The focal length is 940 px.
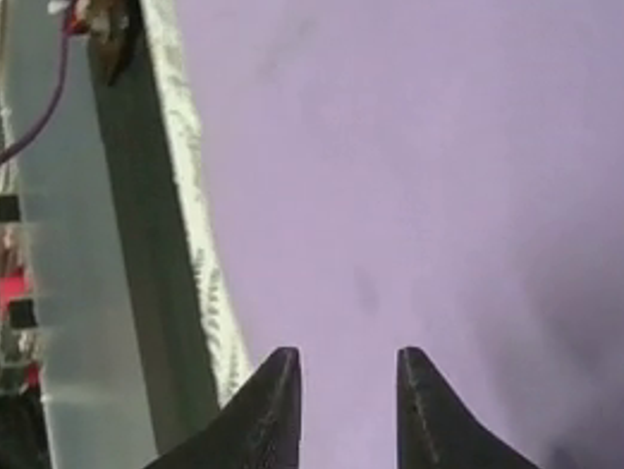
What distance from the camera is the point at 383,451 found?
20.3 centimetres

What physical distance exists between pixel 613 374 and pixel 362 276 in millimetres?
80

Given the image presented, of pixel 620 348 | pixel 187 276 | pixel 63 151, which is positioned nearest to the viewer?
pixel 620 348

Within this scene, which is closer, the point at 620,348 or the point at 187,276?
the point at 620,348

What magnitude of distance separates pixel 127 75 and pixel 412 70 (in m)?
0.344

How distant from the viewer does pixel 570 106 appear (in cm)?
14.1

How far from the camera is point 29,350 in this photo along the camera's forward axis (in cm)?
95.0

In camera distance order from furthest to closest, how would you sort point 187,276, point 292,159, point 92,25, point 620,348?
point 92,25, point 187,276, point 292,159, point 620,348

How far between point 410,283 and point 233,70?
0.100 meters

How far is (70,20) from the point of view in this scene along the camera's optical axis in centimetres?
57.2

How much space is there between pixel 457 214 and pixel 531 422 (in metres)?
0.041

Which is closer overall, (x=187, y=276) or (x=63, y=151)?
(x=187, y=276)

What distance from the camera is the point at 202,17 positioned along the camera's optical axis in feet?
0.930

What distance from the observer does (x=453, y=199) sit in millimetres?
174

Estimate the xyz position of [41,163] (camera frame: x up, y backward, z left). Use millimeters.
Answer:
(58, -786, 222)

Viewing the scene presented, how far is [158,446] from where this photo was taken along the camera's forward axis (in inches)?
19.77

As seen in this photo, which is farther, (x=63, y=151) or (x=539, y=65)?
(x=63, y=151)

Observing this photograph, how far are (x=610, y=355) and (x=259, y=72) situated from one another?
5.39 inches

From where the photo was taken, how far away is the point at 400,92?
0.186 m

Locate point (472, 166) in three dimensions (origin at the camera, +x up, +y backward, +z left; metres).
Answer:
(0.012, -0.167, -0.029)

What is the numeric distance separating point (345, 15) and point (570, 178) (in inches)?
3.06

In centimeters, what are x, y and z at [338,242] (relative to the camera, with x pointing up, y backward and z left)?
(-0.2, -21.4, -0.6)

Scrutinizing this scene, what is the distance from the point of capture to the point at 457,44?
16.6 cm
